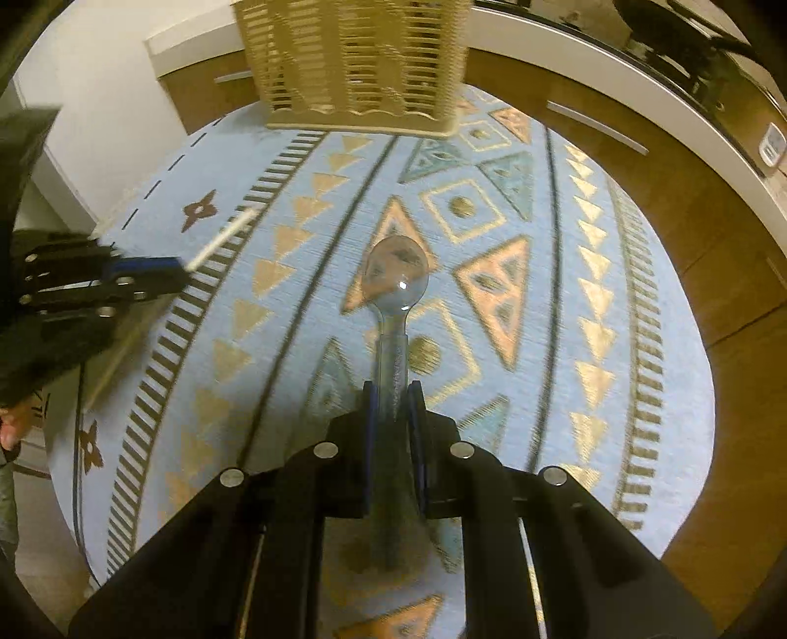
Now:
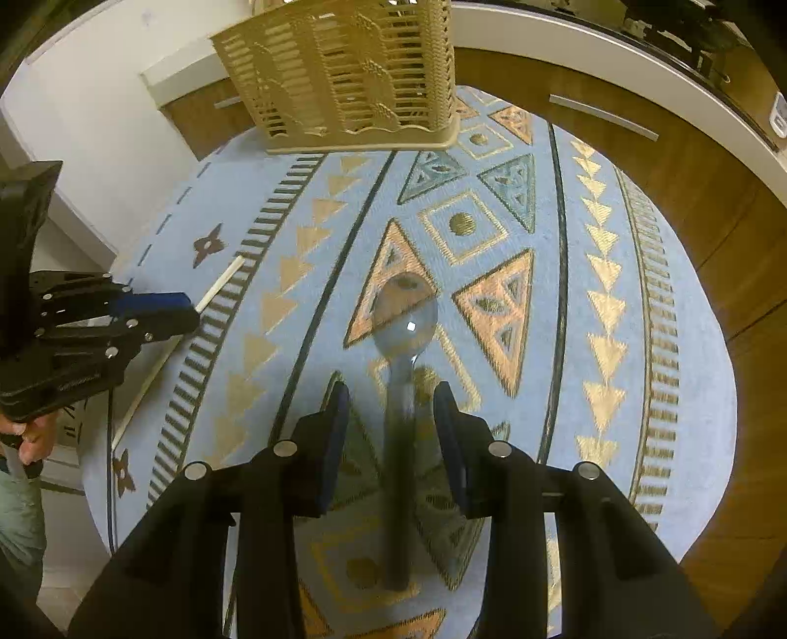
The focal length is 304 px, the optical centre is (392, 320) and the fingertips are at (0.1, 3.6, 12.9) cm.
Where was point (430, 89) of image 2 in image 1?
[440, 79]
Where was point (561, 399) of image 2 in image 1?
[555, 377]
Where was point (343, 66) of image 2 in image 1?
[359, 47]
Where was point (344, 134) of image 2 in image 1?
[348, 115]
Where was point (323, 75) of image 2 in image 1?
[339, 53]
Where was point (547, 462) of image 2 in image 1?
[542, 435]
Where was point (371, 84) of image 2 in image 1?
[384, 68]
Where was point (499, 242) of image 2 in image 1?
[497, 227]
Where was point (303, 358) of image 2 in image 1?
[297, 323]
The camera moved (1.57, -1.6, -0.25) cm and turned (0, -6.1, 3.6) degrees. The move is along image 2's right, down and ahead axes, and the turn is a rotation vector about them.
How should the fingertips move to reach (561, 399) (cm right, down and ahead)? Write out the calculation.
Match in image 1: (555, 377)
Lens distortion: large, but it mostly cancels out here
Without the rotation = (555, 377) rotated by (0, 6.1, -3.6) degrees = (603, 369)
Parallax in x = 603 - 561 = 42 px
Pixels from centre = 603 - 392 = 211 px
Depth = (focal length * move right - pixels from centre * move ahead) / parallax = (304 * 1.57 - 211 * (-0.25)) / 42 = (477.28 - (-52.75)) / 42 = 530.03 / 42 = 12.6 cm
Right of the camera ≈ 8.1 cm
Down from the camera ≈ 3.8 cm
From the fingertips = (right, down, depth) - fingertips = (8.1, 3.8, 12.6) - (0.1, 3.6, 12.9) = (8.0, 0.2, -0.3) cm
Between the fingers? no
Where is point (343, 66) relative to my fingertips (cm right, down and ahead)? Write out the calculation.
Match in image 1: (359, 47)
Lens distortion: large, but it mostly cancels out here
Without the rotation = (359, 47) rotated by (0, 6.1, -3.6) degrees = (375, 51)
Parallax in x = 375 - 343 = 32 px
Pixels from centre = 375 - 392 = -17 px
Depth = (focal length * move right - pixels from centre * move ahead) / parallax = (304 * 1.57 - (-17) * (-0.25)) / 32 = (477.28 - 4.25) / 32 = 473.03 / 32 = 14.8 cm
Right of the camera ≈ -3.3 cm
Down from the camera ≈ -17.0 cm
From the fingertips = (right, down, depth) - fingertips = (-3.3, -17.0, 14.8) - (0.1, 3.6, 12.9) = (-3.4, -20.6, 1.9) cm
Between the fingers? no
